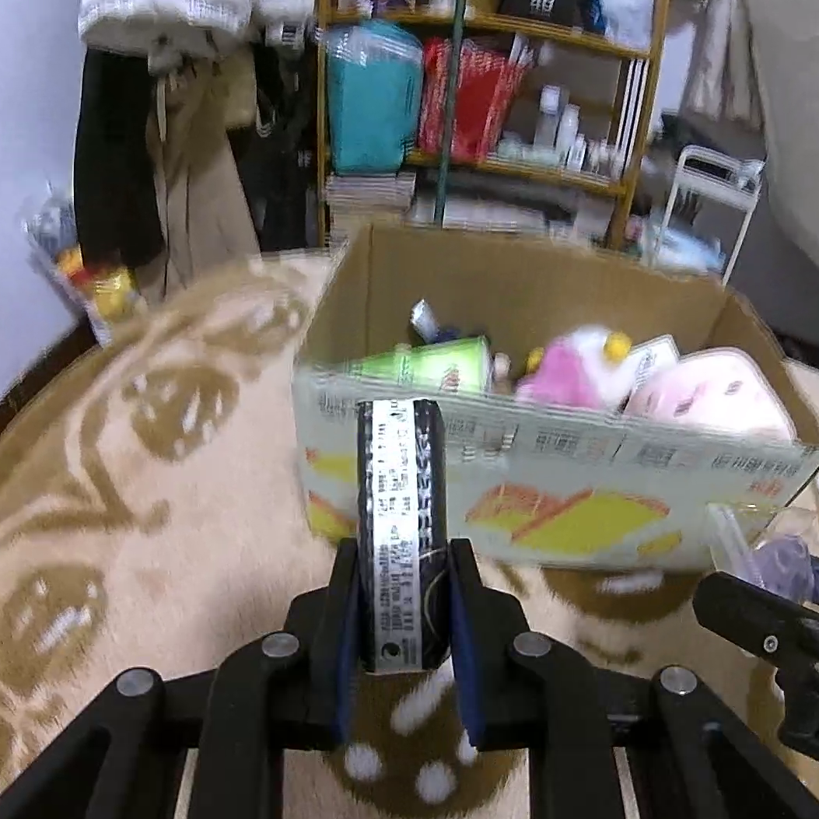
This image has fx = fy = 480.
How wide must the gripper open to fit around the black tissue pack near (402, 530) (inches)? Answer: 0.8 in
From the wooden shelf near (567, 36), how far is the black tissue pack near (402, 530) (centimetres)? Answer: 104.3 cm
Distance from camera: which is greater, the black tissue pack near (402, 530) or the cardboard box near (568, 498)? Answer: The cardboard box
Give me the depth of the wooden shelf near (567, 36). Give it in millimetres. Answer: 677 mm
